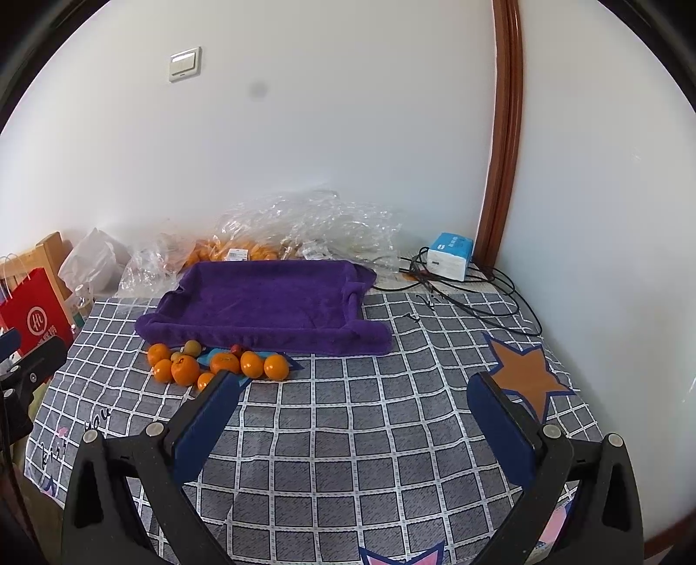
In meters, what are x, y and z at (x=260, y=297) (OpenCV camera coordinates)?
(-0.168, 0.002, 0.463)

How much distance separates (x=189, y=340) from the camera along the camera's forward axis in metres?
0.348

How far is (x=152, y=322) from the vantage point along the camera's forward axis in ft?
1.092

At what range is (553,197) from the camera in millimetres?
415

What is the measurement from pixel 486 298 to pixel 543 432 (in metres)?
0.492

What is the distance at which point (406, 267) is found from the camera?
0.599 meters

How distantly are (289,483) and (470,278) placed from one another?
1.769 feet

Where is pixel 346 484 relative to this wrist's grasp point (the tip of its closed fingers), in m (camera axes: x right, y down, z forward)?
(-0.008, 0.151, 0.089)

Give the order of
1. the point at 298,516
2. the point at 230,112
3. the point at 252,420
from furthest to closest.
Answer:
the point at 230,112, the point at 252,420, the point at 298,516

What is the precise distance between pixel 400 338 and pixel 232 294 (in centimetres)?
31.1

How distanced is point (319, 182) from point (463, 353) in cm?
48.3

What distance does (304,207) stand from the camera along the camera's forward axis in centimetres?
58.8

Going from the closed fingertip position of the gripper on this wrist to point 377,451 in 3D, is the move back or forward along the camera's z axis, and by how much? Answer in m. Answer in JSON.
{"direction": "forward", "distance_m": 0.120}

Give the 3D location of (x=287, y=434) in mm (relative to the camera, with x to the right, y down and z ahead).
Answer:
(-73, 152, 261)

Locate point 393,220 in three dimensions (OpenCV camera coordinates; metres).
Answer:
(0.090, -0.169, 0.576)

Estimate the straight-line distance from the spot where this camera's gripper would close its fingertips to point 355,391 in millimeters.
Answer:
206

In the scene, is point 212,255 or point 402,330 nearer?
point 402,330

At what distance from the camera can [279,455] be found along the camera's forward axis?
9.33 inches

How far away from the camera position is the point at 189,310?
16.42 inches

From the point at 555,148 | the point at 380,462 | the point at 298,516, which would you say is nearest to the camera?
the point at 298,516

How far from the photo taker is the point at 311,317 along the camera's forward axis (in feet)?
1.405

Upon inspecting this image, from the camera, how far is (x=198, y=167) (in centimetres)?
52.7

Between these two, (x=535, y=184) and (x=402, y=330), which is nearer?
(x=402, y=330)

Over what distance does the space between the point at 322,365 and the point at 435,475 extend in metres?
0.203

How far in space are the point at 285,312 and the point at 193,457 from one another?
0.377 m

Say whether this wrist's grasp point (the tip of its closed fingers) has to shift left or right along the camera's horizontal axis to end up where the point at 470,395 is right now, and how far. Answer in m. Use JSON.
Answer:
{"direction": "right", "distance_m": 0.050}
